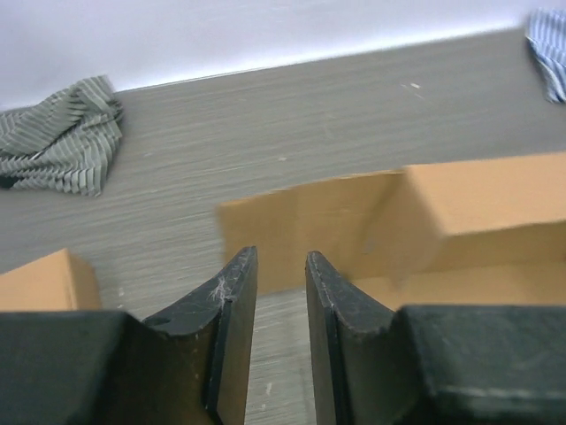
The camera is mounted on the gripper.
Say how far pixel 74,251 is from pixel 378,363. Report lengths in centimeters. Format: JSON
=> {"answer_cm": 47.8}
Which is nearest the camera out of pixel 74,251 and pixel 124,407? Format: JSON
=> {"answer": "pixel 124,407"}
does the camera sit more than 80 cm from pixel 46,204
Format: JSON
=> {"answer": false}
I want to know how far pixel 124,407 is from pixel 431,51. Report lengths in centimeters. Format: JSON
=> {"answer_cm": 70.7}
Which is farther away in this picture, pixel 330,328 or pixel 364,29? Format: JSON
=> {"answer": "pixel 364,29"}
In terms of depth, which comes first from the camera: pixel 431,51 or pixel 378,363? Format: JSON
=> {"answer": "pixel 378,363"}
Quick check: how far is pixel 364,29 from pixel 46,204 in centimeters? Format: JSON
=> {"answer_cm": 58.3}
